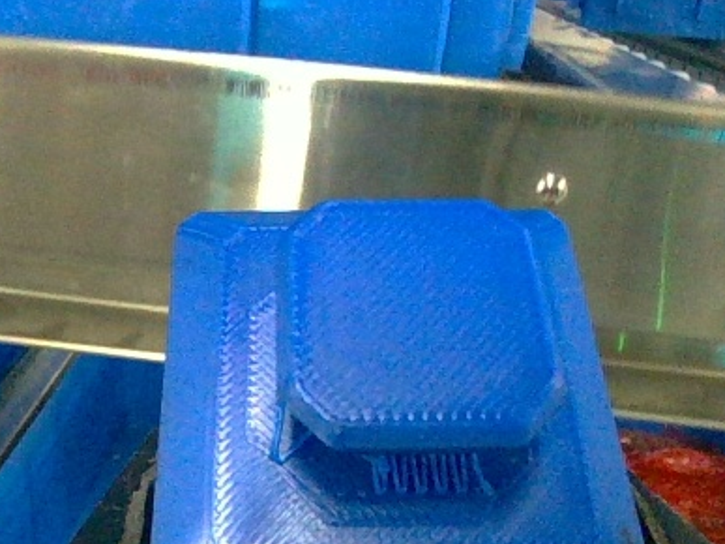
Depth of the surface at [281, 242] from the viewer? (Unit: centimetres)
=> roughly 7.4cm
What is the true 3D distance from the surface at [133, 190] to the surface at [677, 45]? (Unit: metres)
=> roughly 0.645m
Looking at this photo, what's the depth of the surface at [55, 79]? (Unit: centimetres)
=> roughly 20.3cm
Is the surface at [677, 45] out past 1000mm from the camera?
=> no
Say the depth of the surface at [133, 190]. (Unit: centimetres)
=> roughly 21.5cm
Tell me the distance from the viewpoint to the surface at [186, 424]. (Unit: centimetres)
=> roughly 7.0cm
